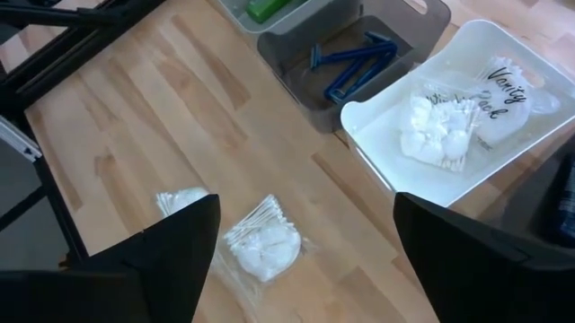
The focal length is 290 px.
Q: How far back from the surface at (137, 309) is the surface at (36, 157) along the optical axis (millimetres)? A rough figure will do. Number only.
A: 418
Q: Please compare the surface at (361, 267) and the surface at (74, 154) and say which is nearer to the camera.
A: surface at (361, 267)
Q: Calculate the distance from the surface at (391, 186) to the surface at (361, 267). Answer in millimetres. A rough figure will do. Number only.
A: 111
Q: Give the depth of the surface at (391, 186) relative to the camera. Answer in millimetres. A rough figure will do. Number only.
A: 279
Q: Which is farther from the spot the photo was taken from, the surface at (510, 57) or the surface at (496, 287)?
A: surface at (510, 57)
